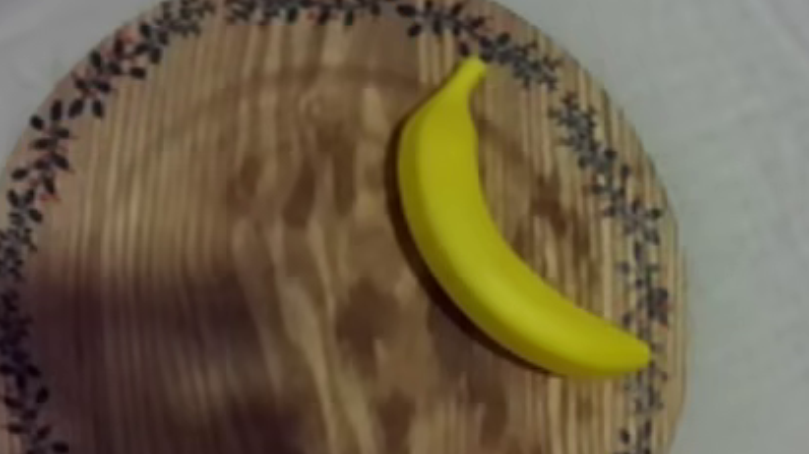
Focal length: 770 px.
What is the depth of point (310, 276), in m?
0.324
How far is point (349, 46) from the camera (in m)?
0.335
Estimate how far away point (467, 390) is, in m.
0.332
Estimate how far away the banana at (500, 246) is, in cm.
32.8
